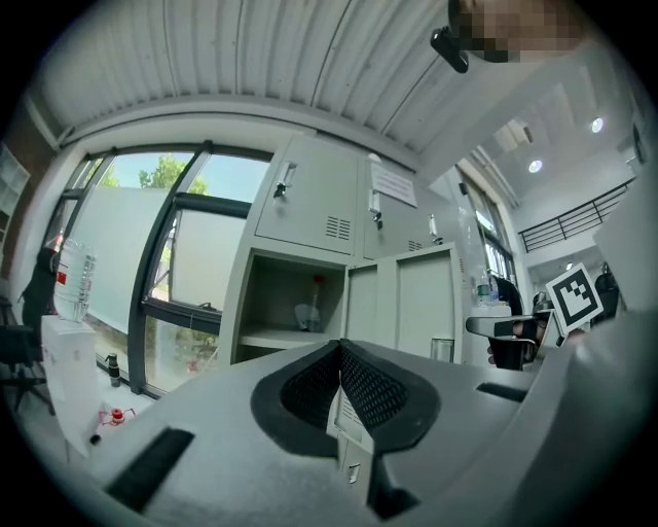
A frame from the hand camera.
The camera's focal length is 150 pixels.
Camera-to-spot at pixel column 387, row 147 range? Give it in cm. Just the number.
=> 123.4
which is nearer, the spot at pixel column 367, row 185 or the spot at pixel column 384, row 145
=> spot at pixel column 367, row 185
Camera-wise, the spot at pixel column 366, row 170 or the spot at pixel column 374, row 362, which is closer?
=> spot at pixel column 374, row 362
how far apart the spot at pixel column 367, row 185 and the spot at pixel column 387, row 147
Give it in cm. Just the number.
=> 117.8
